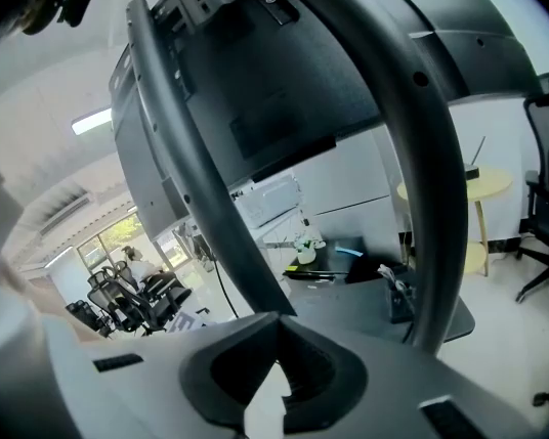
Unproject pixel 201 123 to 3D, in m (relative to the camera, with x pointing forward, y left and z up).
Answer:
(0.228, 0.122, 0.163)

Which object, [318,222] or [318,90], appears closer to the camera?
[318,90]

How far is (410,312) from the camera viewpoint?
0.775ft

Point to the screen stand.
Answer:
(426,177)

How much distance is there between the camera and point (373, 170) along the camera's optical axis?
31.18 inches

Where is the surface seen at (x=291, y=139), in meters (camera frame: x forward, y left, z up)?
(0.185, -0.021, 0.101)

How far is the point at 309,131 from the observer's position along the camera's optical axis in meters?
0.173

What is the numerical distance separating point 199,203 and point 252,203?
0.931m

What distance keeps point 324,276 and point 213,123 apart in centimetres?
78.9

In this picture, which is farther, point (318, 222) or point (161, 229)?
point (318, 222)

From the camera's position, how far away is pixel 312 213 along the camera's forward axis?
1098 mm

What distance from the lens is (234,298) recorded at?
71.98 inches

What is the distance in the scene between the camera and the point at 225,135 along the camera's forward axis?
0.716 ft

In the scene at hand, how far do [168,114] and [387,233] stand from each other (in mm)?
1130

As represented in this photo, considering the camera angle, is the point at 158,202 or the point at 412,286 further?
the point at 158,202

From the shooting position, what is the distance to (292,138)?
18.4 centimetres

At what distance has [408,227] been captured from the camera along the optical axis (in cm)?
108.1

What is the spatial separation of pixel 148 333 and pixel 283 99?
9.353ft
